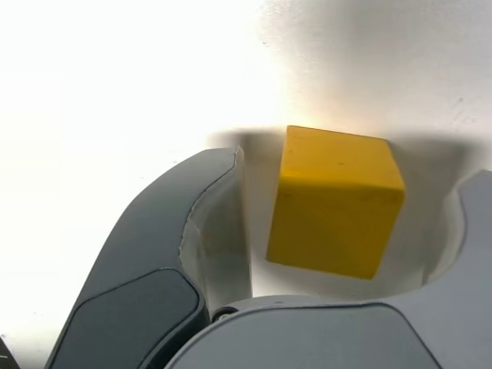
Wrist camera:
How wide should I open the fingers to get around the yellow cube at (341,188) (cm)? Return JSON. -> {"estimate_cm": 3.8}
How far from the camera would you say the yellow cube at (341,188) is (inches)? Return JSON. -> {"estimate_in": 4.5}
